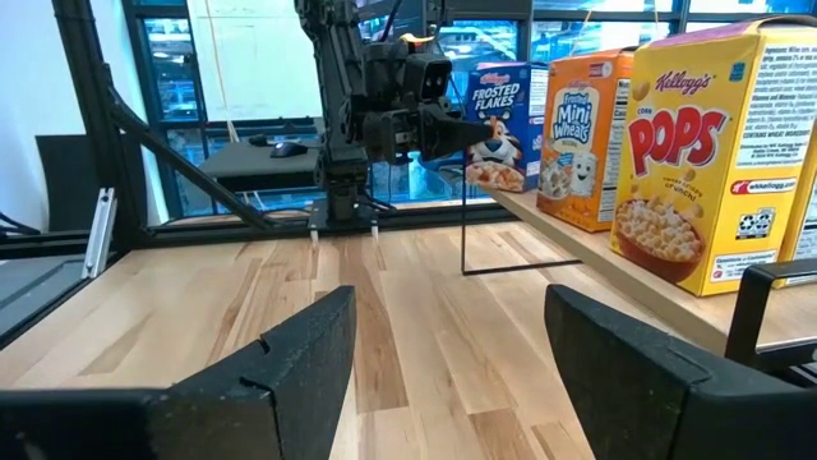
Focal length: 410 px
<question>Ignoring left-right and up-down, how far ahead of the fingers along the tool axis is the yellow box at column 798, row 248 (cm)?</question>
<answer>7.9</answer>
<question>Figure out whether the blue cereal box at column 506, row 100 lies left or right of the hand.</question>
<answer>right</answer>
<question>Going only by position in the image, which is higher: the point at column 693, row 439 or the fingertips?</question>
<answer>the fingertips</answer>
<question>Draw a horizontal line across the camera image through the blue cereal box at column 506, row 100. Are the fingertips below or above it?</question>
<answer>below</answer>
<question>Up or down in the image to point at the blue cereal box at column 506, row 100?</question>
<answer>up</answer>
